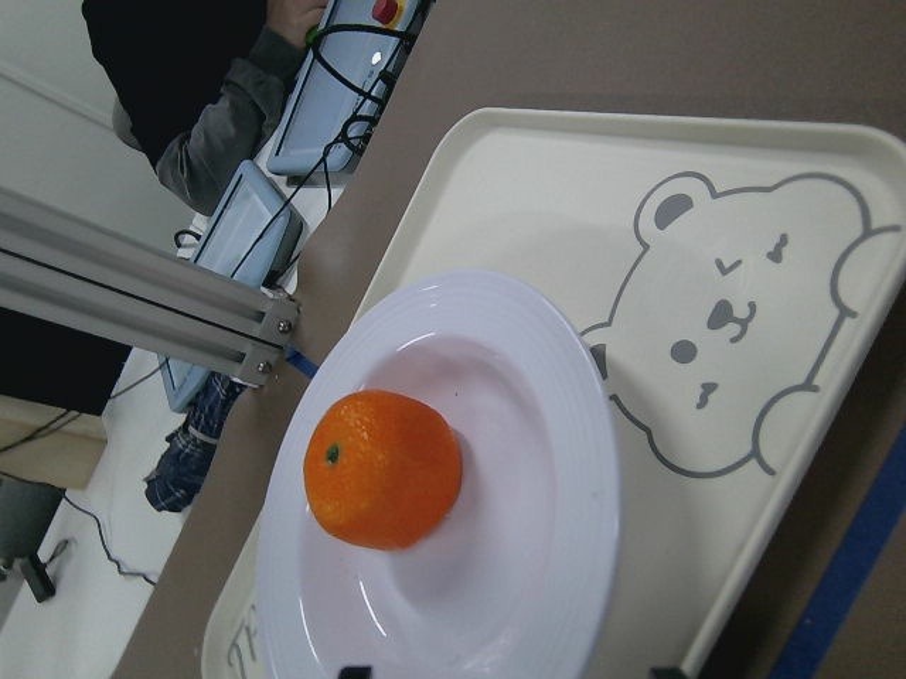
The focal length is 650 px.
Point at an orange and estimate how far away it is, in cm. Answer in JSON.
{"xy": [382, 456], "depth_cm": 25.1}
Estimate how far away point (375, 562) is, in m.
0.293
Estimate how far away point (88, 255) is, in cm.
38.8
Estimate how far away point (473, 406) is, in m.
0.278
